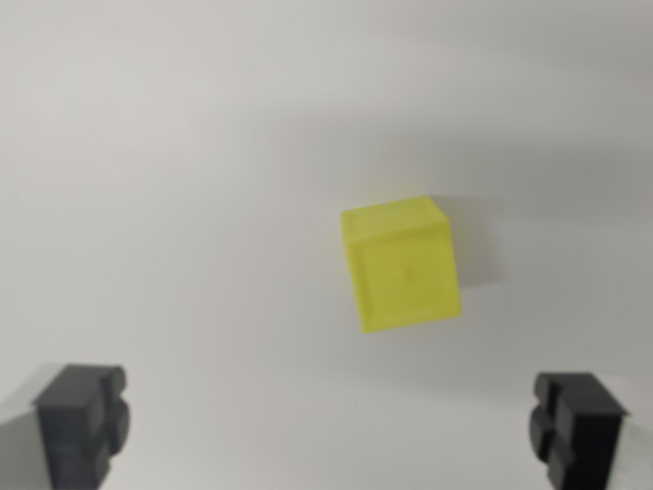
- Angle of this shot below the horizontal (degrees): 73
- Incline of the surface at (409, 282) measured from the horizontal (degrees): 1
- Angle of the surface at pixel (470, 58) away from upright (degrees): 90
